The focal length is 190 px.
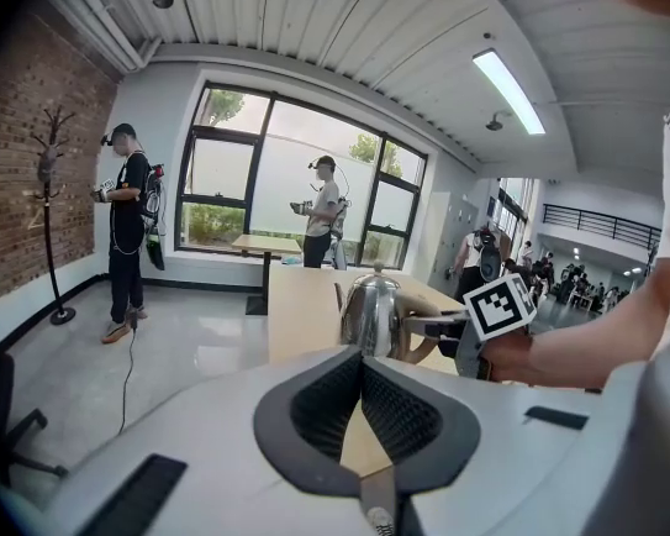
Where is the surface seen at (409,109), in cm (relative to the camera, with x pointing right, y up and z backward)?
(96.9, 224.4, -201.3)

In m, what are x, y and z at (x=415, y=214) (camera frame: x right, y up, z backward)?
(1.381, 0.947, -2.990)

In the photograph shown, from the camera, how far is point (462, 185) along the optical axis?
9.310 ft

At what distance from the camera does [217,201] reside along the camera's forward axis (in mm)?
2088

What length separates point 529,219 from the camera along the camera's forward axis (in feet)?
12.732

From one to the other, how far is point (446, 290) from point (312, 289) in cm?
281.0

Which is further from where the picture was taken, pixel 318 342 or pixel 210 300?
pixel 210 300

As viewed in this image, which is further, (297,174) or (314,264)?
(297,174)

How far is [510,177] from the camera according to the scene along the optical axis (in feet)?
7.402

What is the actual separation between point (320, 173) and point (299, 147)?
854 mm

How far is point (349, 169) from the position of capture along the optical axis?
8.149 feet

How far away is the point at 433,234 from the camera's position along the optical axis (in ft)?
8.495

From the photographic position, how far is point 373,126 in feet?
7.616

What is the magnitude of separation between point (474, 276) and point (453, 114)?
7.370 feet

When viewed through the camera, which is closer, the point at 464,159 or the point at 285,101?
the point at 285,101

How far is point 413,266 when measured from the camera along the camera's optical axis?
9.642 ft

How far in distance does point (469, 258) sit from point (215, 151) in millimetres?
3566

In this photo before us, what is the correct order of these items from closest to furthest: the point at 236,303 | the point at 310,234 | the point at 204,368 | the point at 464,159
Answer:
the point at 204,368
the point at 310,234
the point at 236,303
the point at 464,159

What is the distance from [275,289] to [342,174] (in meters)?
2.255

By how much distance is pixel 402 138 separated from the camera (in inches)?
96.26

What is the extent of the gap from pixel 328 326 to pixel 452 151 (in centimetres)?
346.6

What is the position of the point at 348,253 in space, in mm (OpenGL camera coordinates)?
(206, 220, -2856)

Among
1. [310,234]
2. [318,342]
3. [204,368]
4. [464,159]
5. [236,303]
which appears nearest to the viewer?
[318,342]
